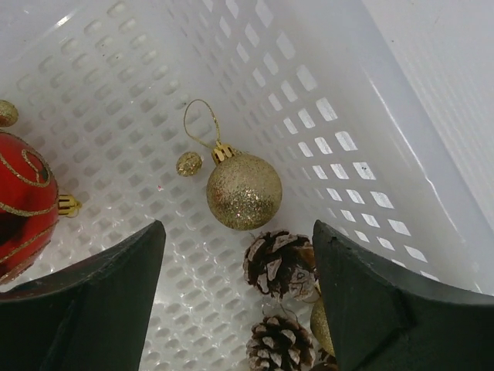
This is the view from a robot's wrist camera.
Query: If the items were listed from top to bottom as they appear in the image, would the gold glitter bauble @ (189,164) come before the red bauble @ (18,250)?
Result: Yes
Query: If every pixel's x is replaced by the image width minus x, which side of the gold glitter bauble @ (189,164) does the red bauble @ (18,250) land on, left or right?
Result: Right
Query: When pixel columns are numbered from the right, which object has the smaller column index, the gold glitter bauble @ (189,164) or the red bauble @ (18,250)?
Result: The gold glitter bauble
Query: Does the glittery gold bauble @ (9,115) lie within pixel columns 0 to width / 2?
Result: Yes
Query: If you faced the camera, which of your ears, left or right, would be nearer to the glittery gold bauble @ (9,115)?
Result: Right
